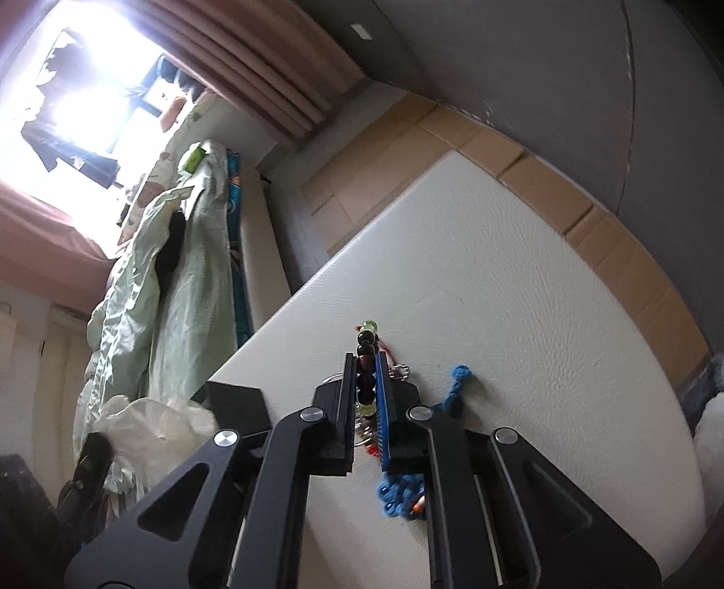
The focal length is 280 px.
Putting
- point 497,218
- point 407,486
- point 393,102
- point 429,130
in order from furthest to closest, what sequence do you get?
point 393,102
point 429,130
point 497,218
point 407,486

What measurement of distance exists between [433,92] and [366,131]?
36.0 cm

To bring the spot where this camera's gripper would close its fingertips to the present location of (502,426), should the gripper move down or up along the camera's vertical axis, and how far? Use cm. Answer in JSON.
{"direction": "down", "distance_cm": 3.6}

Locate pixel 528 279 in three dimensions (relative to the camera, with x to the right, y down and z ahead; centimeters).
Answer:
(9.4, -0.6, 13.9)

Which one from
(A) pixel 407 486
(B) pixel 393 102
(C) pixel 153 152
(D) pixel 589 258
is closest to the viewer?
(A) pixel 407 486

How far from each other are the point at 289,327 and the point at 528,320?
0.646 feet

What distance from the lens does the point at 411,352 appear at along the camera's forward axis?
6.77 inches

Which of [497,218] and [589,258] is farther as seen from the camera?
[589,258]

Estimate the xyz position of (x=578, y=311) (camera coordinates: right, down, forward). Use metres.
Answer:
(0.115, 0.011, 0.115)

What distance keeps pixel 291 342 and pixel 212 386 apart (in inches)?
3.23

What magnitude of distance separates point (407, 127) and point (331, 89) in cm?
61.3

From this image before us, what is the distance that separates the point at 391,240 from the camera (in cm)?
20.9

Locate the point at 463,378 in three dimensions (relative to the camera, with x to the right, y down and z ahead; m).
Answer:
(0.056, 0.049, 0.143)

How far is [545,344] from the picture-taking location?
12.3 centimetres

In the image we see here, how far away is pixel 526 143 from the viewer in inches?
23.71

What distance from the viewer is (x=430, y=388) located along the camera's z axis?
6.15 inches

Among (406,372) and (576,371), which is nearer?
(576,371)

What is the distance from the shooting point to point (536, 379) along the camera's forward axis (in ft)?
0.396

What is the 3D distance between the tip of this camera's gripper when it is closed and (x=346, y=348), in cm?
7.5

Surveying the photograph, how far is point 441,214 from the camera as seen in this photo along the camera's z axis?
189mm

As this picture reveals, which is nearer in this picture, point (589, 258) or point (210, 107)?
point (589, 258)

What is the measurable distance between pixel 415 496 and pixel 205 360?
1.388ft

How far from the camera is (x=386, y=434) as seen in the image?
7.6cm

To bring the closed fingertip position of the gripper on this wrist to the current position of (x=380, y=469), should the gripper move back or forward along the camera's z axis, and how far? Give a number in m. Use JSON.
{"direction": "forward", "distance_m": 0.026}

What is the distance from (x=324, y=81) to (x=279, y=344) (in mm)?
1463

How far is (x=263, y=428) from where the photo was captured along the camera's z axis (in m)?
0.214

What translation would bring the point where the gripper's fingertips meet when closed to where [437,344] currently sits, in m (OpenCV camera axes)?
(0.044, -0.004, 0.034)
